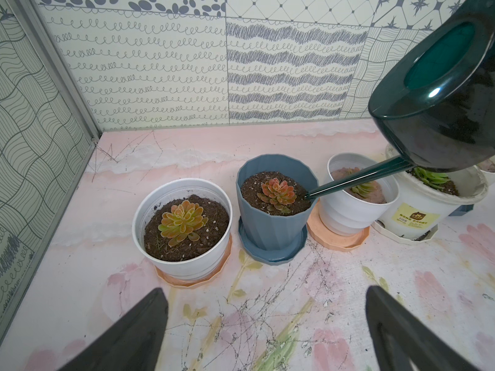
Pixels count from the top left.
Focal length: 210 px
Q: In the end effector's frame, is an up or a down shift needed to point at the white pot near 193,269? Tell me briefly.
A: It's down.
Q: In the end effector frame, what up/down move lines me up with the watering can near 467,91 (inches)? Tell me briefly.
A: Move 2.7 inches up.
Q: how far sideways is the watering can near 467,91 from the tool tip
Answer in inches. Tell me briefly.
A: 7.3 inches to the right or so.
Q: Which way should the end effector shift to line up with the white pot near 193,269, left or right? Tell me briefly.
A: Should be left.
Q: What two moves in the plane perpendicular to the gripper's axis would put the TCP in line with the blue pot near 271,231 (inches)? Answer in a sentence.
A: It's 0.3 inches to the right and 4.7 inches down in the gripper's frame.
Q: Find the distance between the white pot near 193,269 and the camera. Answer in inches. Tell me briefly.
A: The depth is 10.6 inches.
